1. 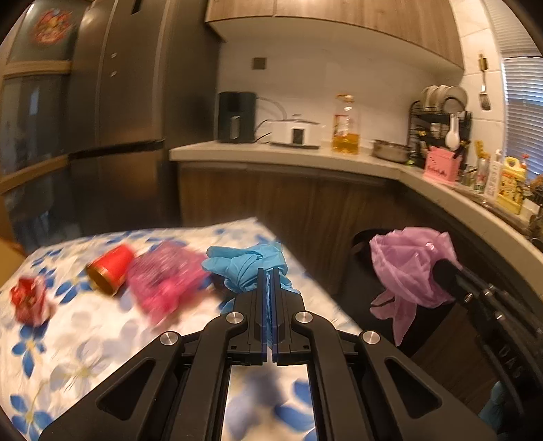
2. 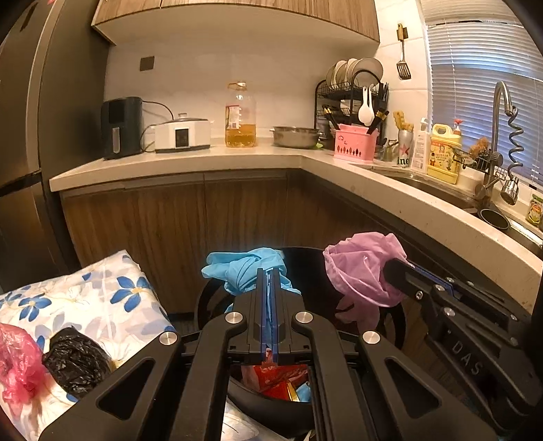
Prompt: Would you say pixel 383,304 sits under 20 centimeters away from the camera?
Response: yep

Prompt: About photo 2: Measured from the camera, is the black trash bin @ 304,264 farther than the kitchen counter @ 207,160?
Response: nope

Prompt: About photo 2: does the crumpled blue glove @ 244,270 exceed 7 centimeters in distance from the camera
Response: yep

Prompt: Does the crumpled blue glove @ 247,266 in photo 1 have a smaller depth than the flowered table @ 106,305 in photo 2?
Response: yep

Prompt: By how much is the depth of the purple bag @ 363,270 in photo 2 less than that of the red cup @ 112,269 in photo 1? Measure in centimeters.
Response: 10.3 centimeters

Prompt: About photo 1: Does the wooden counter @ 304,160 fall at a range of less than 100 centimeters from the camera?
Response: yep

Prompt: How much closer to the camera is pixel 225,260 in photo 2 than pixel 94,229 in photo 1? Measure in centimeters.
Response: 77.2 centimeters

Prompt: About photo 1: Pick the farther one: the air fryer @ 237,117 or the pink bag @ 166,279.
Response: the air fryer

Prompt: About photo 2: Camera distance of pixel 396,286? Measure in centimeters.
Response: roughly 12.5 centimeters

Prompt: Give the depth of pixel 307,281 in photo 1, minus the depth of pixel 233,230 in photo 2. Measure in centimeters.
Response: -42.3 centimeters

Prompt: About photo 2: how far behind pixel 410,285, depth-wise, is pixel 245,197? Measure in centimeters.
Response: roughly 64.9 centimeters

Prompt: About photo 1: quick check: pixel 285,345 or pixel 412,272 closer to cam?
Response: pixel 285,345

